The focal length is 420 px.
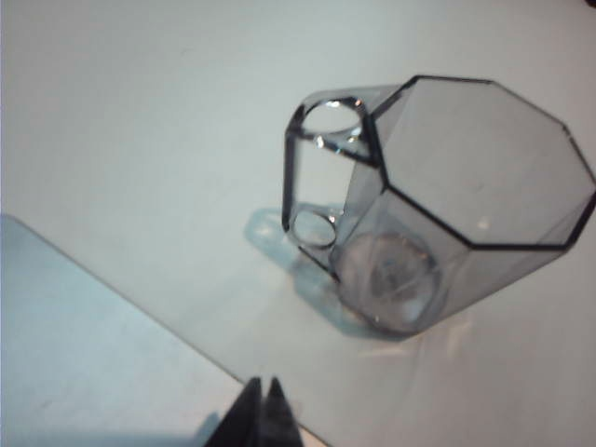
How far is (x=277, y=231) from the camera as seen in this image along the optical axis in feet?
0.766

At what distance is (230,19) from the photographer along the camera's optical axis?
1.080 feet

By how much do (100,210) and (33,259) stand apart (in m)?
0.047

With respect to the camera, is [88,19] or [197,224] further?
[88,19]

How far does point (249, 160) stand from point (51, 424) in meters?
0.163

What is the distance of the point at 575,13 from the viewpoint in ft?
1.386

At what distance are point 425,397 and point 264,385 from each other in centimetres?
7.5

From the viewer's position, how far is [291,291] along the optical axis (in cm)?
21.5

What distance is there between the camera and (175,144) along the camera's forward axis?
25.5 centimetres

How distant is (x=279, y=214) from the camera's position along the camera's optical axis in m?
0.240

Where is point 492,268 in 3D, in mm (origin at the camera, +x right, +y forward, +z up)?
(60, 138, -14)

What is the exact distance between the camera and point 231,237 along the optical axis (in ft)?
0.744

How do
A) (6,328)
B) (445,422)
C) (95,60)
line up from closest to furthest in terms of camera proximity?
(6,328) → (445,422) → (95,60)

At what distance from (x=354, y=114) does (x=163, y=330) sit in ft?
0.633

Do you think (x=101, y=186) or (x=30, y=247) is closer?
(x=30, y=247)

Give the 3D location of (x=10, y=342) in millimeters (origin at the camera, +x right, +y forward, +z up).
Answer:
(-114, 163, -45)

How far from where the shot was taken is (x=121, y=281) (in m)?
0.205
